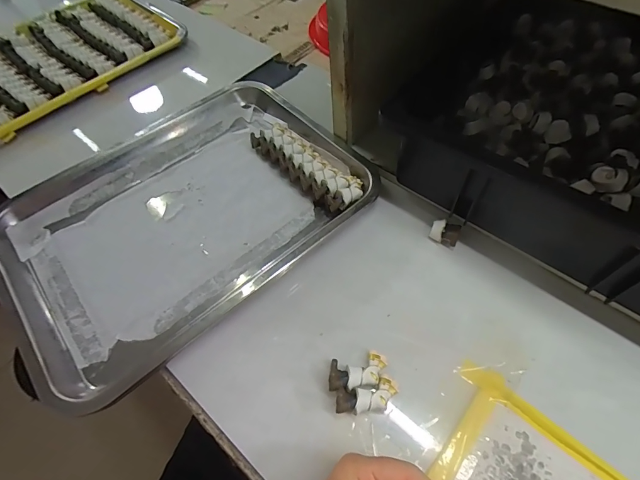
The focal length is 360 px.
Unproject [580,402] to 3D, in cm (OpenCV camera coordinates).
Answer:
(20.5, 12.8, 27.2)

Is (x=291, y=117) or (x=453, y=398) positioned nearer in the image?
(x=453, y=398)

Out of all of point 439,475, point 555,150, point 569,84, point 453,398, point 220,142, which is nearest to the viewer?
point 439,475

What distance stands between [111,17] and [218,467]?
0.697 meters

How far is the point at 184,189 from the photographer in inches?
15.50

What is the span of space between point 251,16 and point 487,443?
0.700m

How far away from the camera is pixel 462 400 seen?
27.2 centimetres

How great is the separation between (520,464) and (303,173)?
30.7cm

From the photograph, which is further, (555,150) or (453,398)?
(555,150)

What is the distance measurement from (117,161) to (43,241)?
111 millimetres

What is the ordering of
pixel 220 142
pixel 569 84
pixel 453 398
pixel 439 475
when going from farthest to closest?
pixel 220 142 → pixel 569 84 → pixel 453 398 → pixel 439 475

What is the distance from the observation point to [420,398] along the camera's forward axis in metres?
0.277

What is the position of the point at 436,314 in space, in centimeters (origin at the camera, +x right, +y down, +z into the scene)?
(10.4, 6.6, 31.2)

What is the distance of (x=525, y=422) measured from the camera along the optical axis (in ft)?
0.848

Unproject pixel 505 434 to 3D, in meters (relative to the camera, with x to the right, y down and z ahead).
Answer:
(0.137, 0.144, 0.256)

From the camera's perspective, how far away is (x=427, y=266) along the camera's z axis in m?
0.335

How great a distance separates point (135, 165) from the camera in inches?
16.67

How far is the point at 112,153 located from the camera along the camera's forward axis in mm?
407

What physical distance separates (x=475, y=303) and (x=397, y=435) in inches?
5.14

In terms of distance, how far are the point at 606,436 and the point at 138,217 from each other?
0.456 m

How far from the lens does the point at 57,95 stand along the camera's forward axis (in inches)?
19.41

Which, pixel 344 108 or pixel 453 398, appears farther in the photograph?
pixel 344 108

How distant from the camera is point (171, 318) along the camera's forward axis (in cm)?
32.3
